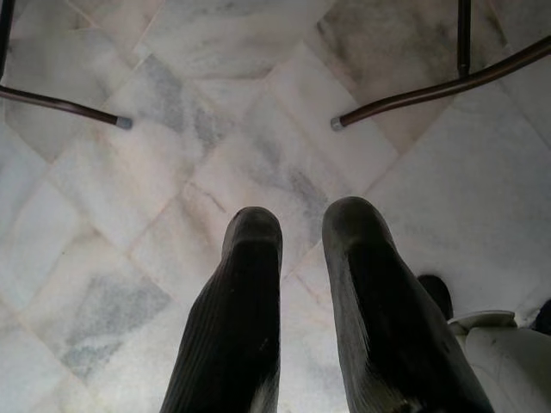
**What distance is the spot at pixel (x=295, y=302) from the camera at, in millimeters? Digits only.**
675

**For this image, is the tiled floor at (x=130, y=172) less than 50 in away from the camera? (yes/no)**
Yes.

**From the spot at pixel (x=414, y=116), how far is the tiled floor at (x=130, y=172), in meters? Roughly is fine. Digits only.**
0.59

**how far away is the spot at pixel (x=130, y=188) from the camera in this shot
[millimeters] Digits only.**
750

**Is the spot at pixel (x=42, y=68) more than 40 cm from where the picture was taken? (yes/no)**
Yes.

